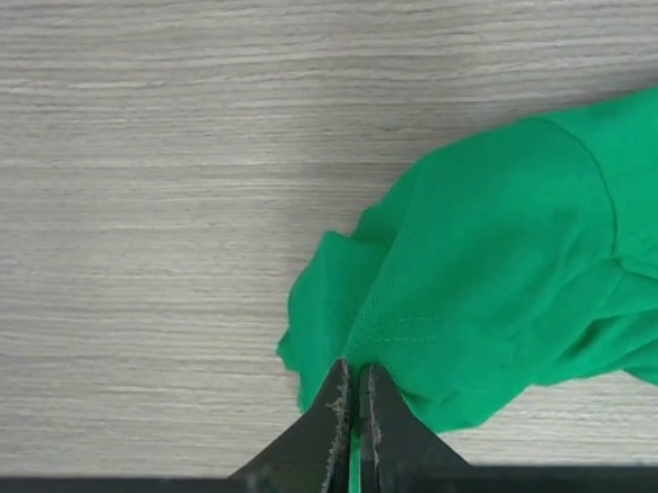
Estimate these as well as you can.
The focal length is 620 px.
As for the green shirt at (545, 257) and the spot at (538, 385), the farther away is the spot at (538, 385).
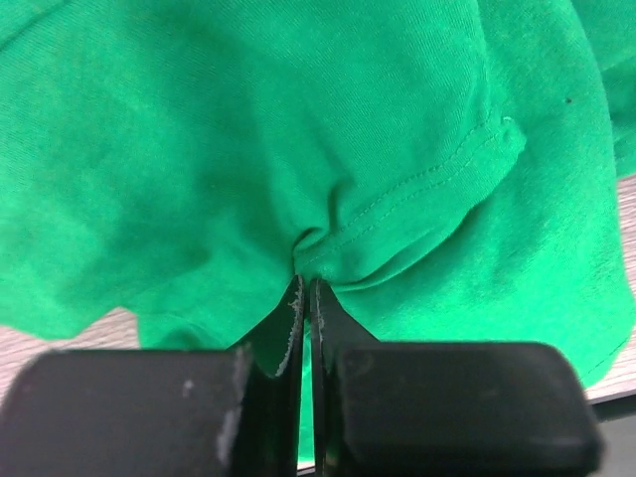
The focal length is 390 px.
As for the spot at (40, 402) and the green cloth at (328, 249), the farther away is the green cloth at (328, 249).
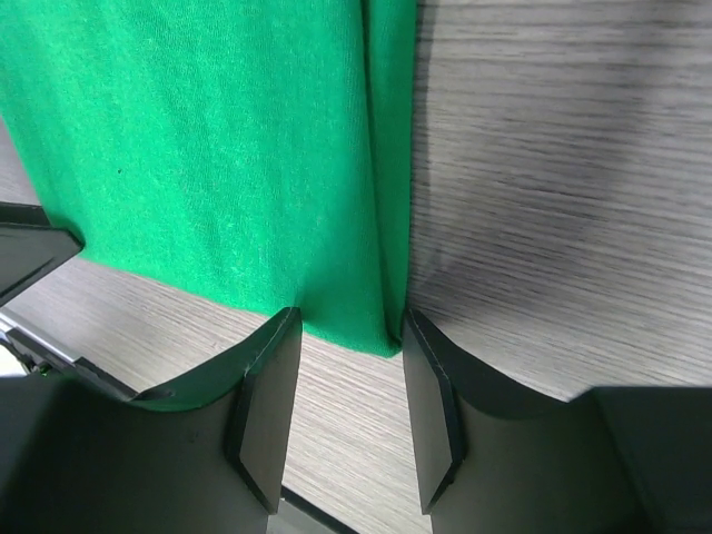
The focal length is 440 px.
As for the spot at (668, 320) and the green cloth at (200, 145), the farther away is the green cloth at (200, 145).
